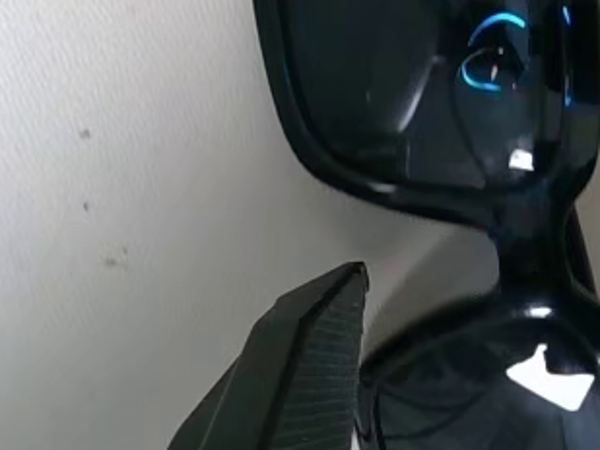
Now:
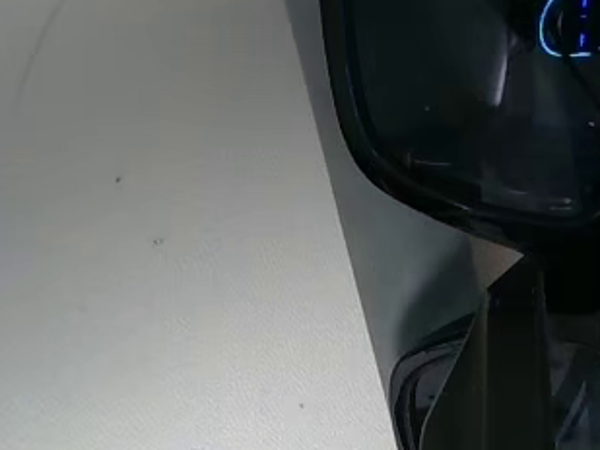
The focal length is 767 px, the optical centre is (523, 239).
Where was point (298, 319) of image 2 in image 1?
out of view
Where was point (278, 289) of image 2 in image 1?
out of view
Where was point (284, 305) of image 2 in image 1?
out of view
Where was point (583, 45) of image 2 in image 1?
moved
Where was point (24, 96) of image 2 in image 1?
out of view
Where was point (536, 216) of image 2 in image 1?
moved
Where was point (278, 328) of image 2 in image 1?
out of view
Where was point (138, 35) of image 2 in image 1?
out of view
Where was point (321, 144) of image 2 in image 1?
out of view
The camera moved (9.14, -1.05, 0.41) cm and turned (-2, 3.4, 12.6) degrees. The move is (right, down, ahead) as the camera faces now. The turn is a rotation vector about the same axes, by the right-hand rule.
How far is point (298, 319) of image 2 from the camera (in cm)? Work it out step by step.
In image 1: out of view, so can't triangulate
Depth ~ 16.5 cm
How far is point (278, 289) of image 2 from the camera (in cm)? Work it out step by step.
In image 1: out of view, so can't triangulate
Depth ~ 16.2 cm
